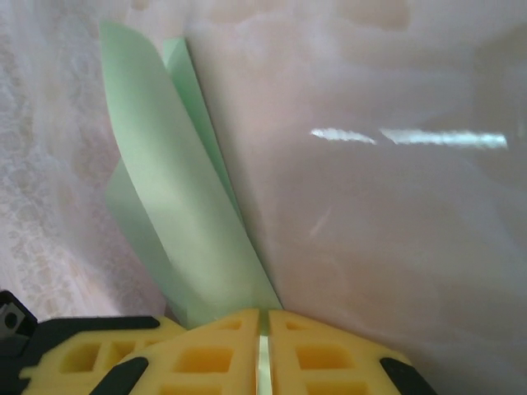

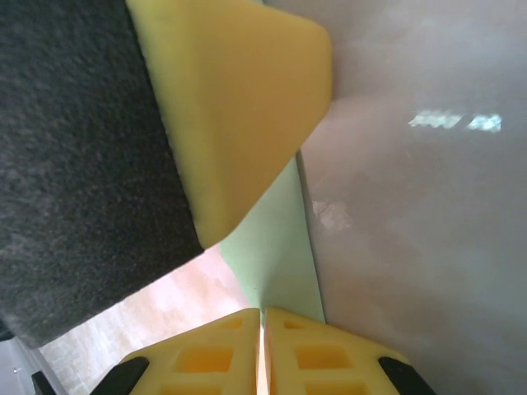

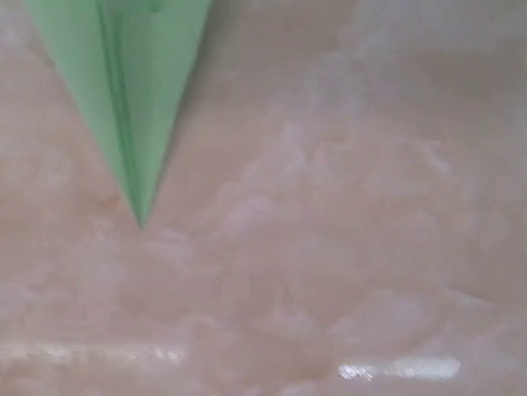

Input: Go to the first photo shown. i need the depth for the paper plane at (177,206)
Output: Around 8.9cm
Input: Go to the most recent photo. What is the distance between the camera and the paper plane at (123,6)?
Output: Around 28.6cm
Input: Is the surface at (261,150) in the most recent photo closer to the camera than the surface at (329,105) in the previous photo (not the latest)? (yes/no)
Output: No
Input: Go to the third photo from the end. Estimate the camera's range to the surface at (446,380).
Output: Around 6.3cm
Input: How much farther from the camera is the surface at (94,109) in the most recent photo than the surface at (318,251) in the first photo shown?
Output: 20.1cm
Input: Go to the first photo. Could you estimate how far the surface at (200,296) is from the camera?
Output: Around 10.3cm
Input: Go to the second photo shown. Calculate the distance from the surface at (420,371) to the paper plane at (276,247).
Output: Around 4.1cm
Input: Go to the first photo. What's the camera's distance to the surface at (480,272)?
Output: Around 5.5cm
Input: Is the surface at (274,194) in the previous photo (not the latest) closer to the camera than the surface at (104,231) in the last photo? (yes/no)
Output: Yes
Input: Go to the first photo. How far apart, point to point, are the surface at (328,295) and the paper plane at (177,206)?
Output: Around 4.6cm
